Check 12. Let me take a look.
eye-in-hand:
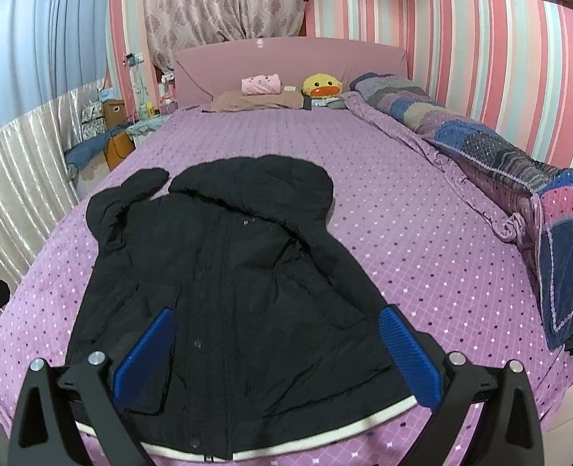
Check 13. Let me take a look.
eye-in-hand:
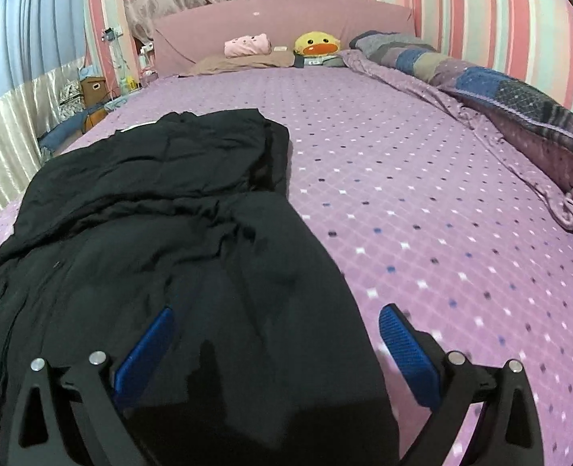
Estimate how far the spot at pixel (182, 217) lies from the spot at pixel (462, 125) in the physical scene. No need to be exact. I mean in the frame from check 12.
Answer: 41 inches
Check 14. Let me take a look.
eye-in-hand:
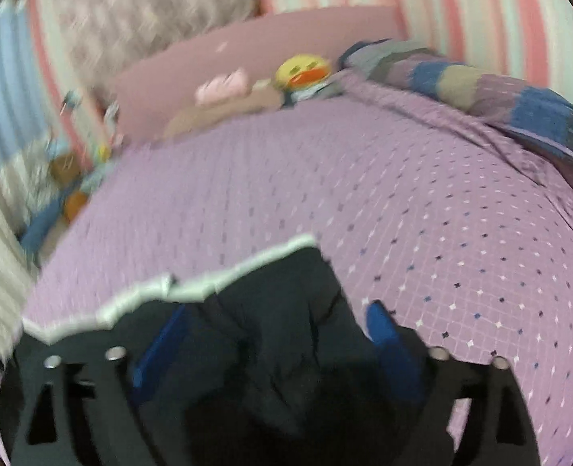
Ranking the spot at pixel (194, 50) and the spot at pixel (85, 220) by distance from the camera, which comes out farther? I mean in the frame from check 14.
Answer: the spot at pixel (194, 50)
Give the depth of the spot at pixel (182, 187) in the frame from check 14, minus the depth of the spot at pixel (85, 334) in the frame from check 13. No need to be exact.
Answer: 20 inches
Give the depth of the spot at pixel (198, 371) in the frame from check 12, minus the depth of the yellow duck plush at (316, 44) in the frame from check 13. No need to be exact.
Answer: -37 inches
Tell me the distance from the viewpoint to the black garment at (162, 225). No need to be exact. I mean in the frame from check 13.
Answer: 8 inches
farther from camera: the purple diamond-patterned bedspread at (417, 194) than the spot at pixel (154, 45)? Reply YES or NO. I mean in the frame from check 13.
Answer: NO
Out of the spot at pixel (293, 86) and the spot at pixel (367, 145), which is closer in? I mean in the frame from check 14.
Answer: the spot at pixel (367, 145)
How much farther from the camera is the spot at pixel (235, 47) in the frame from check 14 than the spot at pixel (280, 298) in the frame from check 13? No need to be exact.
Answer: 38 inches
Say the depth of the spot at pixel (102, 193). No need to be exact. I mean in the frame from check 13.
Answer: 9 inches
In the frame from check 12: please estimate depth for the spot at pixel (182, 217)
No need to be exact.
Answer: 21 inches
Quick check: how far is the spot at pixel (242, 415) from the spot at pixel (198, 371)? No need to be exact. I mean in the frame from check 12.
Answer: 4 inches
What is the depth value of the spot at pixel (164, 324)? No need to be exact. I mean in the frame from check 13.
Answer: 4 inches
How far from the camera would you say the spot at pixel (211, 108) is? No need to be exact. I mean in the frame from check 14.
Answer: 47 inches
